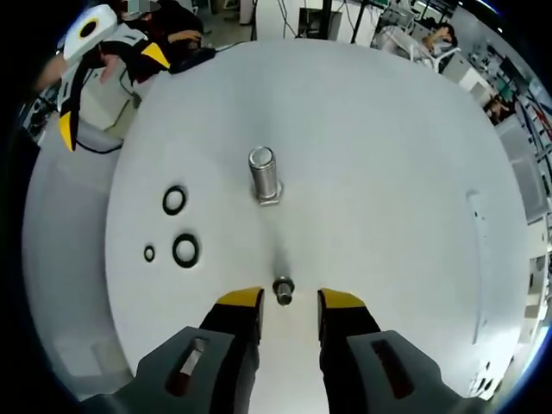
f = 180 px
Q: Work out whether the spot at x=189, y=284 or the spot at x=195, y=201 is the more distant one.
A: spot at x=195, y=201
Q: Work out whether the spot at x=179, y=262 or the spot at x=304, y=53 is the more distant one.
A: spot at x=304, y=53
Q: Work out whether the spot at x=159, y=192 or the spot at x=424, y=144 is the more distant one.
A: spot at x=424, y=144
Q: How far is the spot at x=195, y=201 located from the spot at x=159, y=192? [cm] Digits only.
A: 5.5
